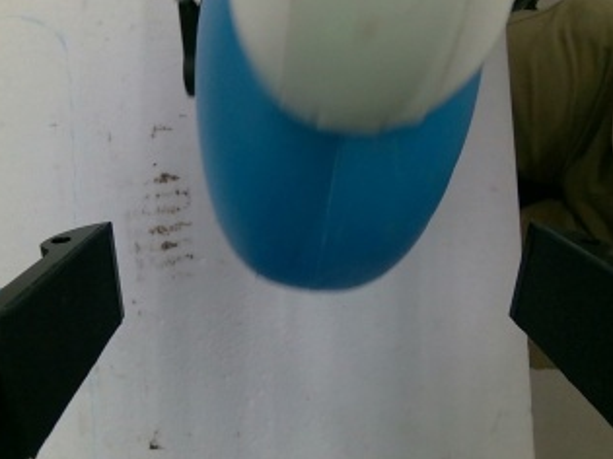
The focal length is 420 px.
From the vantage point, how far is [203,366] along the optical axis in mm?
281

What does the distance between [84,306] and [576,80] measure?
1.555 ft

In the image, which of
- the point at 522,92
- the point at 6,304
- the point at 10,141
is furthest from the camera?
the point at 522,92

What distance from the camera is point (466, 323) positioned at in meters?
0.296

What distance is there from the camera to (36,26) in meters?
0.275

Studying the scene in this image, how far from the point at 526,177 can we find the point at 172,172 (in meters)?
0.392

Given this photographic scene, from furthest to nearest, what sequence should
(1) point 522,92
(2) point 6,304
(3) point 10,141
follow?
(1) point 522,92 > (3) point 10,141 > (2) point 6,304

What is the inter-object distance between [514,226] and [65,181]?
30.8 cm

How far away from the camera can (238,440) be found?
28.2 centimetres

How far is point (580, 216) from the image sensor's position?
0.438 meters

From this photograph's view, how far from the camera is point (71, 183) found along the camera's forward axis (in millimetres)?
275

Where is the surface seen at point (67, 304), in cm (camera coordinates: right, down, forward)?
(-4.5, 1.4, 7.6)

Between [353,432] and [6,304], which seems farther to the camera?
[353,432]

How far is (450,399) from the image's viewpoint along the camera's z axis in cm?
29.4

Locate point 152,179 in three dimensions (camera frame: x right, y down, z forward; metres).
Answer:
(-0.104, -0.034, 0.279)

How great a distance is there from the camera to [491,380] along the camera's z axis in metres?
0.297

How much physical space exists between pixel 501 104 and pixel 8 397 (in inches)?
12.55

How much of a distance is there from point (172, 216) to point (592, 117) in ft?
1.322

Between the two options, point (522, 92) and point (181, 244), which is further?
point (522, 92)

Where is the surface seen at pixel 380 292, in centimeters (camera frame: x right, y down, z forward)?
(5.0, 4.3, 29.1)

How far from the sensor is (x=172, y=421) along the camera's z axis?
0.279 metres

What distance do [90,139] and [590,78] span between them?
441 millimetres

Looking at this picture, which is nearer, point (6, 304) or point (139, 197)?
point (6, 304)
